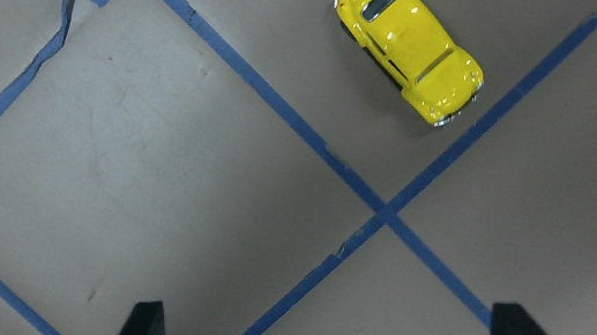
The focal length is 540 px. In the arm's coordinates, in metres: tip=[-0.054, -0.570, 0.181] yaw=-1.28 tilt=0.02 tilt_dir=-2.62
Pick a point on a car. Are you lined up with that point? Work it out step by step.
Car: at (438, 77)
Where the gripper would land: (300, 164)
Error right in the image ~ 0.085 m
Error up in the image ~ 0.061 m
Image right, in the arm's axes = (cos(yaw), sin(yaw)) = (cos(-1.28), sin(-1.28)) = (0.287, -0.958)
Image up, in the arm's axes = (-sin(yaw), cos(yaw)) = (0.958, 0.287)
Move = error right * image right + error up * image up = 0.085 * (0.287, -0.958) + 0.061 * (0.958, 0.287) = (0.083, -0.064) m
Target = tip + move = (-0.054, -0.570) + (0.083, -0.064) = (0.029, -0.634) m
Length of the move = sqrt(0.083**2 + (-0.064)**2) = 0.105 m
Lined up (within 0.02 m)? 0.105 >= 0.02, so no
